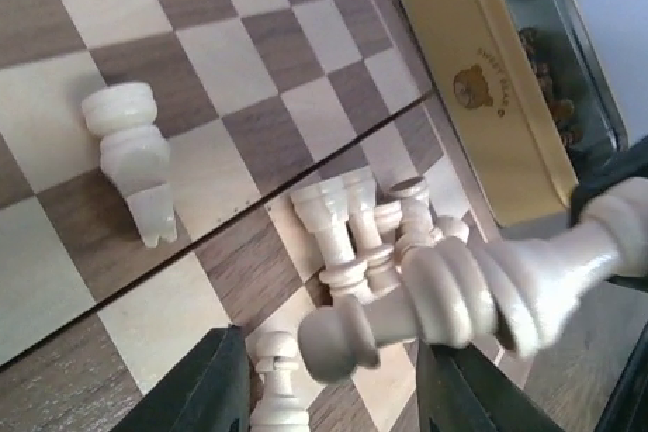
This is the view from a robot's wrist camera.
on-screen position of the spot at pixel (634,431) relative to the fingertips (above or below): below
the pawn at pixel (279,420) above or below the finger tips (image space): below
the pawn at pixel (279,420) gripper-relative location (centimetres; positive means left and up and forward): 1.3, -4.5, 2.5
